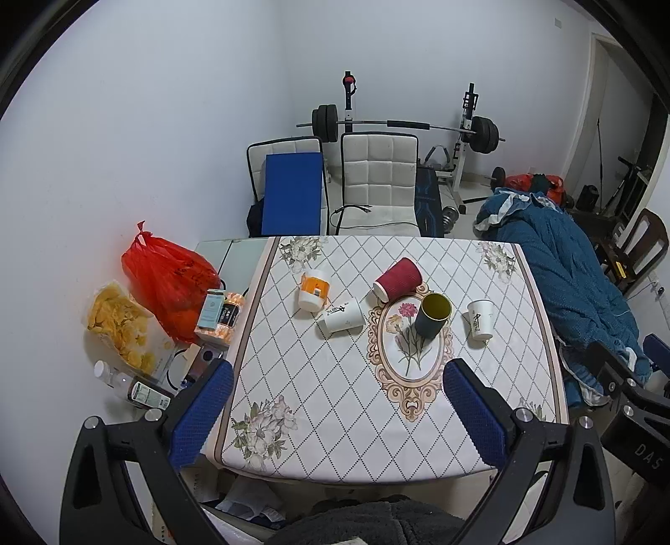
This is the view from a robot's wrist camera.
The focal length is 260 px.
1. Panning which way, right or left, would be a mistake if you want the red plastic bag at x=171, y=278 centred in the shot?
right
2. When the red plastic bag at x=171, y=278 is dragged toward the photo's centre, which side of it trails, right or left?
left
